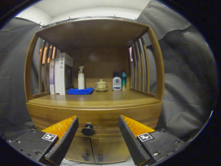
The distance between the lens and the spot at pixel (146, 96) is 36.0 cm.
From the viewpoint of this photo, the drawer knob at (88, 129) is 19.1 cm away.
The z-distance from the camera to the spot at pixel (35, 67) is 78.3 cm.
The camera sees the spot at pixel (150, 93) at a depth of 33.4 cm.
